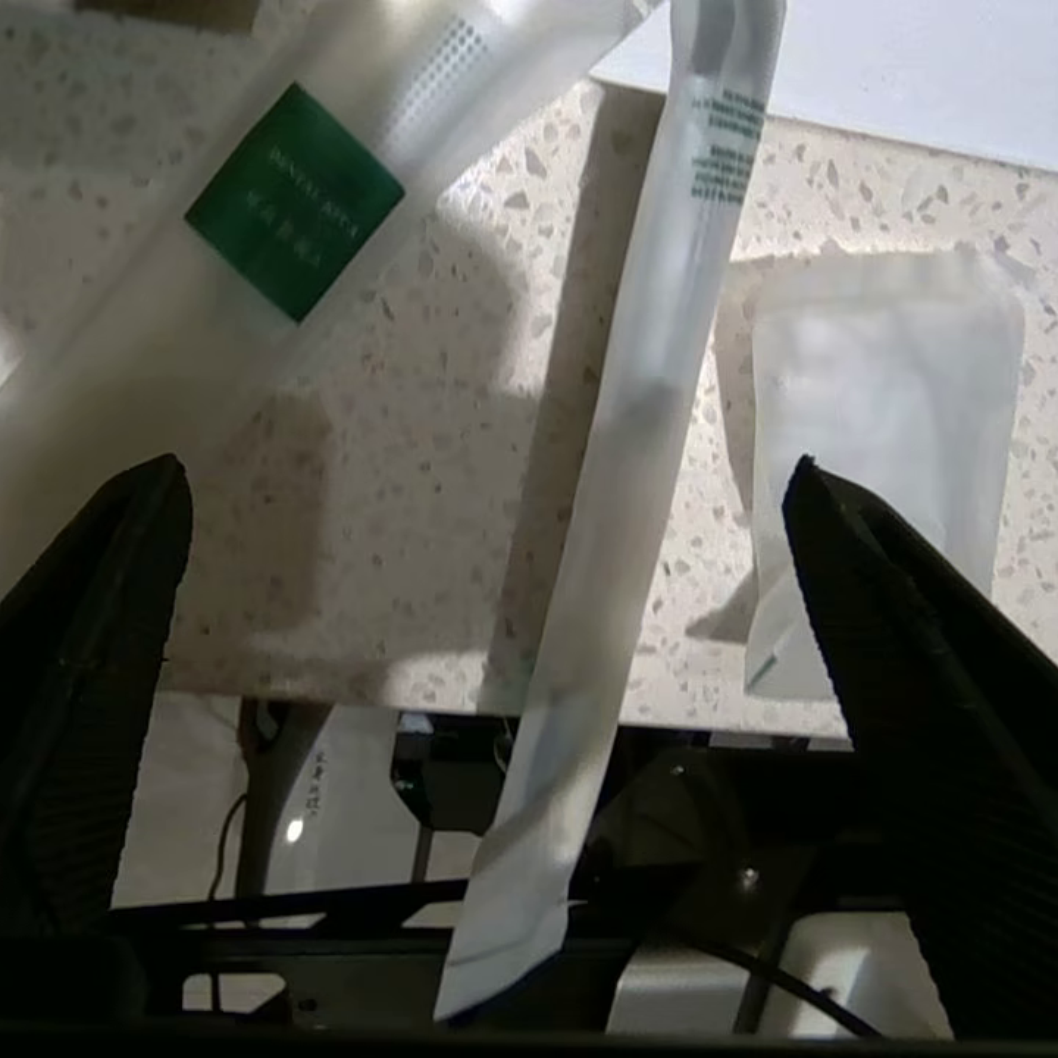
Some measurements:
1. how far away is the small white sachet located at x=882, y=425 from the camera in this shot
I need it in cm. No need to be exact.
17 centimetres.
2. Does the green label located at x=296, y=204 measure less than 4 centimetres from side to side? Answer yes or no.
Yes.
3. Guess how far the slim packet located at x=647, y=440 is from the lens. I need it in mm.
I'd estimate 169 millimetres.
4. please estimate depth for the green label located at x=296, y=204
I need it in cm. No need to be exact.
Around 15 centimetres.
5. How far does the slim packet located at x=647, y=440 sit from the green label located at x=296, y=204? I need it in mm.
Straight line: 72 millimetres.
